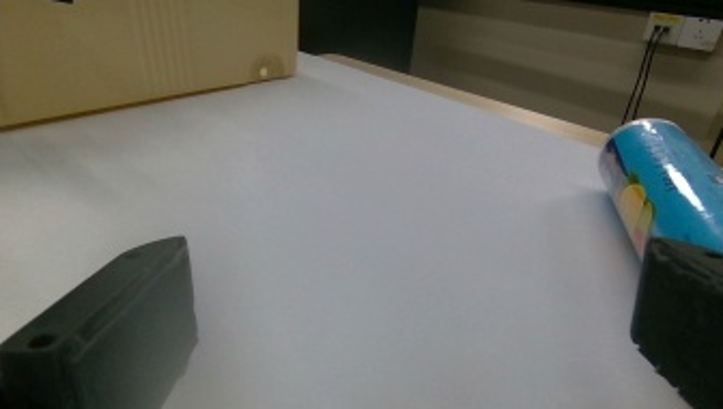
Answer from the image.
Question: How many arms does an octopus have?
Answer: Eight

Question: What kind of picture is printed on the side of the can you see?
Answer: Yellow fruit

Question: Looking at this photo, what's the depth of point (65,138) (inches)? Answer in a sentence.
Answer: By my estimate, point (65,138) is 15.8 inches from the camera.

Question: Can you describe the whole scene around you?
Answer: A light-coloured table surface fills most of the view, with your two dark gripper fingers at the lower left and right. A blue can lies on the right, and a tan box sits at the back left. Beyond the table there is a wall with a power outlet and dark cables.

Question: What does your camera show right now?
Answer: It shows a pale tabletop between two dark gripper fingers, with a blue can on the right and a tan cardboard box at the back left.

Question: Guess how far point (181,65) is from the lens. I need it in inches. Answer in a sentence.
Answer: Measured from the camera, point (181,65) is 18.9 inches away.

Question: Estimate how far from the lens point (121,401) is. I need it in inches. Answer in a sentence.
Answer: In this image, the depth of point (121,401) is roughly 2.6 inches.

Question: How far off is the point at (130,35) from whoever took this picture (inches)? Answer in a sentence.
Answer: From the viewpoint of this photo, the point at (130,35) is 17.1 inches away.

